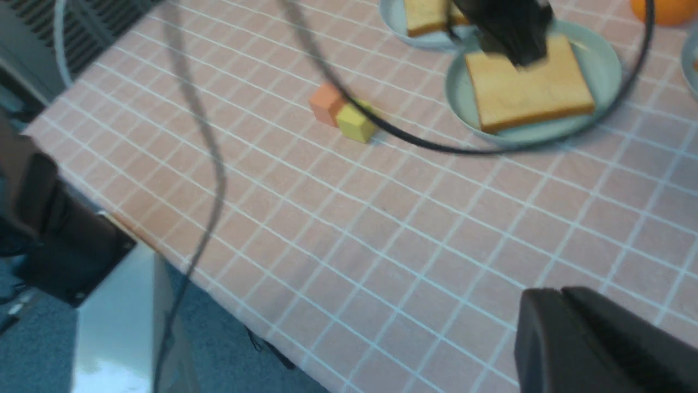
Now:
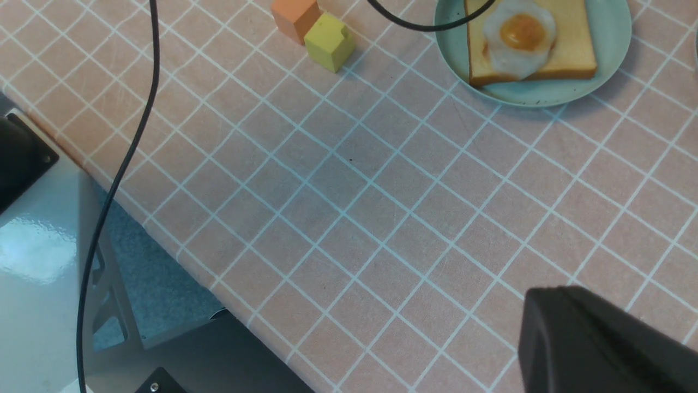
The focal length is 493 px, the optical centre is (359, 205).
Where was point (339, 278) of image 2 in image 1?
[383, 311]
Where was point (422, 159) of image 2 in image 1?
[448, 199]
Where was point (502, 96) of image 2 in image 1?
[514, 137]
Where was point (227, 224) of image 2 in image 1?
[280, 278]
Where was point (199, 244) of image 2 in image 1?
[256, 299]
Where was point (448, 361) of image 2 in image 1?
[497, 375]
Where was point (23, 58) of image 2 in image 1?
[111, 173]
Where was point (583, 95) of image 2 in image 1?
[588, 125]
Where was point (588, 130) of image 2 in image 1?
[598, 152]
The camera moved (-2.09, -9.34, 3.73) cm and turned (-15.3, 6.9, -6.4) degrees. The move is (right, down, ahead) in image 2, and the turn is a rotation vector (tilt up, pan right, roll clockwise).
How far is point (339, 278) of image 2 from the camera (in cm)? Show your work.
In image 1: (383, 311)
Lens distortion: small
With the camera's turn undone = (383, 311) rotated by (15.3, -6.9, 6.4) degrees = (319, 177)
Parallax in y = 177 − 278 = -101 px
Pixels from centre = 177 − 205 = -28 px
Depth = (focal length × move down − pixels from centre × move ahead) / parallax = (493 × (-9.34) − (-28) × 3.73) / (-101) = (-4604.62 − (-104.44)) / (-101) = -4500.18 / (-101) = 44.6 cm
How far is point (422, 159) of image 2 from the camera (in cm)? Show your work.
In image 1: (448, 199)
Lens distortion: small
With the camera's turn undone = (448, 199) rotated by (15.3, -6.9, 6.4) degrees = (397, 72)
Parallax in y = 72 − 159 = -87 px
Pixels from centre = 72 − 205 = -133 px
Depth = (focal length × move down − pixels from centre × move ahead) / parallax = (493 × (-9.34) − (-133) × 3.73) / (-87) = (-4604.62 − (-496.09)) / (-87) = -4108.53 / (-87) = 47.2 cm
